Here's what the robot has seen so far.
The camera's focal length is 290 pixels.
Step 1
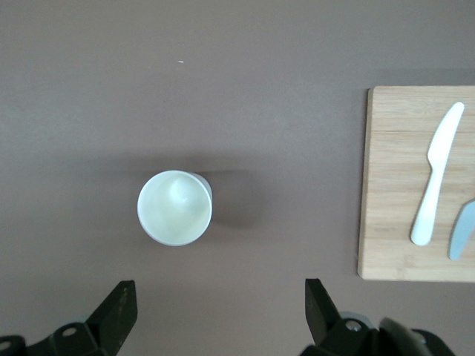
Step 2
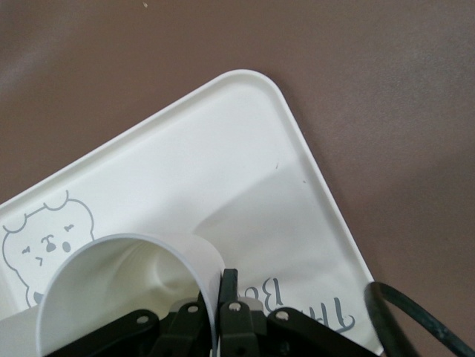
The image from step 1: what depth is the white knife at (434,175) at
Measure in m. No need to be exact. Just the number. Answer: 0.34
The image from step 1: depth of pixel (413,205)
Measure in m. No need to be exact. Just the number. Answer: 0.35
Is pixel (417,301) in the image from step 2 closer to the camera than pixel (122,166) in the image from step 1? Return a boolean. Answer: True
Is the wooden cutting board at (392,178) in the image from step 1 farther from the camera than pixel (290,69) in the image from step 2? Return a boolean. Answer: True
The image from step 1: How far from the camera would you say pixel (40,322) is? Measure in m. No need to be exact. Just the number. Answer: 0.39
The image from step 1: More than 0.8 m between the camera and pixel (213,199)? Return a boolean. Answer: False
